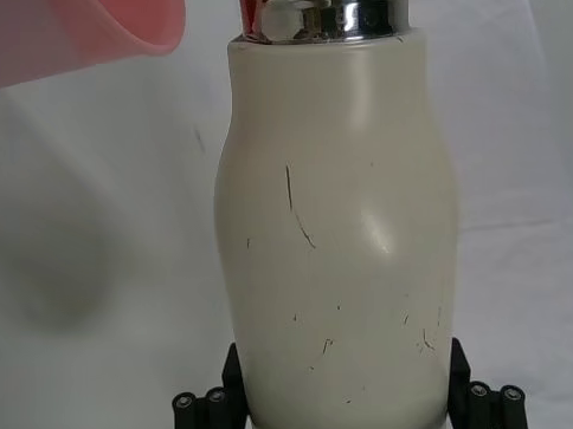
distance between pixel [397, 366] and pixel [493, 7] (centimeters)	47
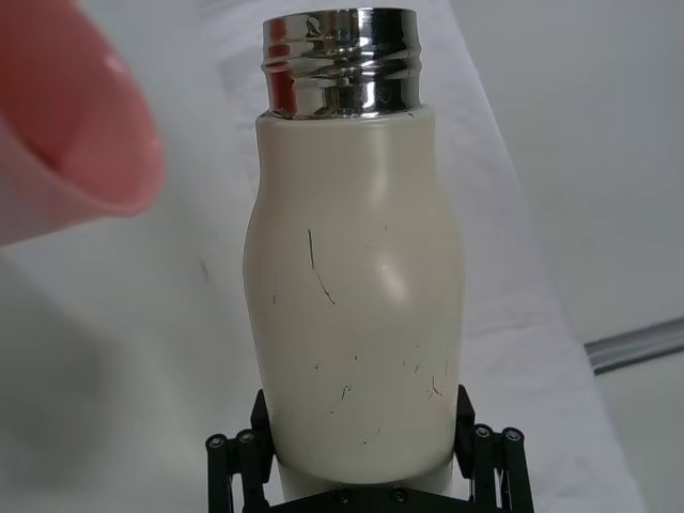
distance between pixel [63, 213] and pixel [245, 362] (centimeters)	25
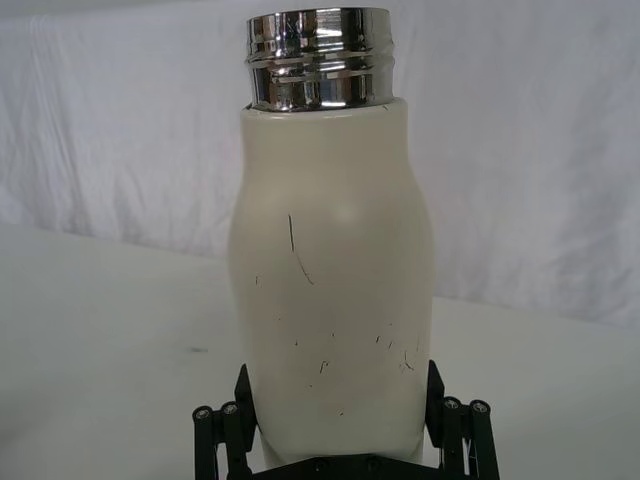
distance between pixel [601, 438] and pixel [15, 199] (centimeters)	90
